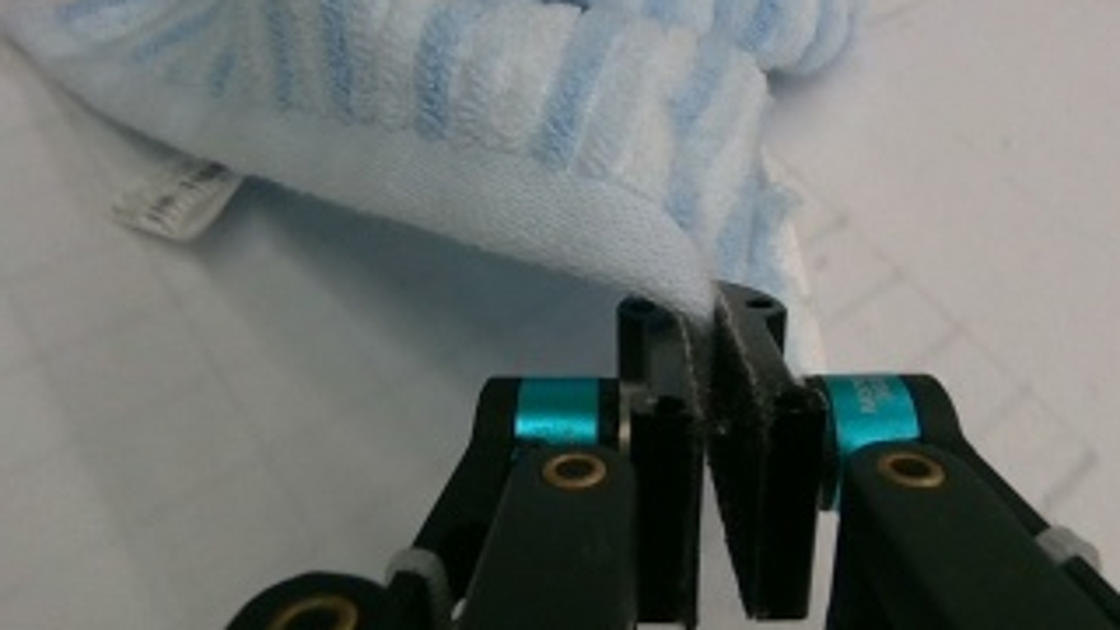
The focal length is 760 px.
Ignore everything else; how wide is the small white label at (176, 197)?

about 2.2 cm

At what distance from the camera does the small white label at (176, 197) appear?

about 16.1 cm

